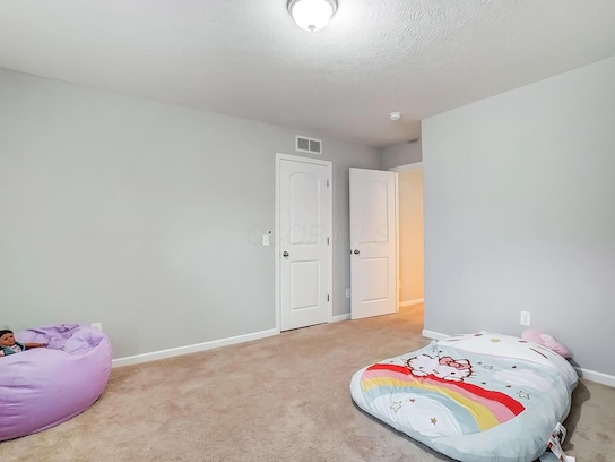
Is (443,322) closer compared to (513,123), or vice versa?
(513,123)

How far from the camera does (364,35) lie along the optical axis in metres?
2.17

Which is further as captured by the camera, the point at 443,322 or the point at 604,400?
the point at 443,322

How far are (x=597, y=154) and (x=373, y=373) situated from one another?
92.7 inches

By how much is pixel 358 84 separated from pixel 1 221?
3.06 meters

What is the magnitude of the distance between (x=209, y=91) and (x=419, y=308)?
4.12 m

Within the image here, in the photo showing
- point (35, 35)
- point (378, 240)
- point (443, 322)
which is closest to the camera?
point (35, 35)

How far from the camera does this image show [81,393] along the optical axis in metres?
2.16

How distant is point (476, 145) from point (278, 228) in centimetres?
230

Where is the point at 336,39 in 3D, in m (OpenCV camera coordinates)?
(0.20, -1.27, 2.21)

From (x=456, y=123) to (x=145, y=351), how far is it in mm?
3794

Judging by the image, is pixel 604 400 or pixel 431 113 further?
pixel 431 113

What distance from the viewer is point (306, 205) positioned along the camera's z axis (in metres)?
4.22

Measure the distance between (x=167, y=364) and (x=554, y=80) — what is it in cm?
413

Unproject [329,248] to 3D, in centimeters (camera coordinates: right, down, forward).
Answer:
(30, 24, 441)

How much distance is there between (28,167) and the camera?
273cm

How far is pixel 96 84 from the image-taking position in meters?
2.90

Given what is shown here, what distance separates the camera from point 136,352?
10.2ft

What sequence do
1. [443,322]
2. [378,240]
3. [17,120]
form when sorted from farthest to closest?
[378,240] > [443,322] > [17,120]

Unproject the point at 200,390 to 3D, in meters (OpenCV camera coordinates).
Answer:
(-0.80, 1.19, 2.50)

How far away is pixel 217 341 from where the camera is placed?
3.52 metres

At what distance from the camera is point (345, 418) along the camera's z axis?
2.04 metres

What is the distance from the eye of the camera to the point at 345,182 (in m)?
4.60
